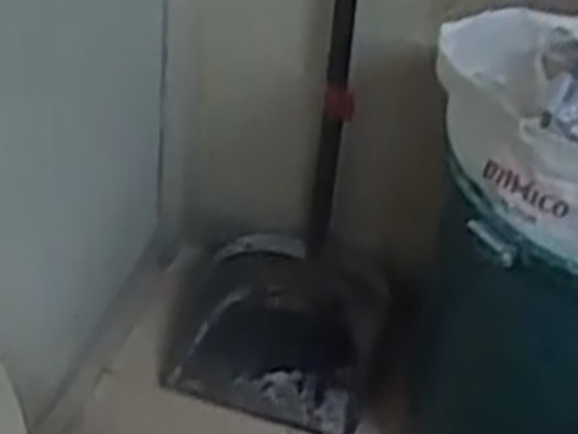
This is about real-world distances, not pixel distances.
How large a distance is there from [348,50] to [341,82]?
58 millimetres

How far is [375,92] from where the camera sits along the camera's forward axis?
1.576m

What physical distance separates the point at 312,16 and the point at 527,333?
54.1 cm

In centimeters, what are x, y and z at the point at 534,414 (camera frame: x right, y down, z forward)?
(24.9, 20.0, 123.1)

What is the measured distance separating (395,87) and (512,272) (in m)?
0.449

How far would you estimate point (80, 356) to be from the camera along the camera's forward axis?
1.708m

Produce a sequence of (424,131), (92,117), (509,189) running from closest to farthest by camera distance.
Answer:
(509,189)
(92,117)
(424,131)

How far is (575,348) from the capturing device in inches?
47.09

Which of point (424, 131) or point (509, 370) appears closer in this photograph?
point (509, 370)

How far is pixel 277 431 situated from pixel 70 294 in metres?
0.335

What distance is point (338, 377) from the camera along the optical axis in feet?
5.625

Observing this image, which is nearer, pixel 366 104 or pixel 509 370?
pixel 509 370

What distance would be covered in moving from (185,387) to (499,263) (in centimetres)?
62.0

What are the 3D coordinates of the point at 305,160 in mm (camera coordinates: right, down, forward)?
(25, -82, 1759)

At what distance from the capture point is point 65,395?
165.6cm

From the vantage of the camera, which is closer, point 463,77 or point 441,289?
point 463,77

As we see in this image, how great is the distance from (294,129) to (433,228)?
0.238 meters

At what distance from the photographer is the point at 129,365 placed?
170.8 centimetres

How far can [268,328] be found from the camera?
1797 mm

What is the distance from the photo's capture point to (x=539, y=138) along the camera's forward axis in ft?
3.784

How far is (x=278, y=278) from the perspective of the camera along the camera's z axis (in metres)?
1.822

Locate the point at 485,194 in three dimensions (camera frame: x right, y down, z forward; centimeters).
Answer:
(19.9, -2.3, 122.8)

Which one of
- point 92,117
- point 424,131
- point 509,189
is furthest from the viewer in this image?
point 424,131
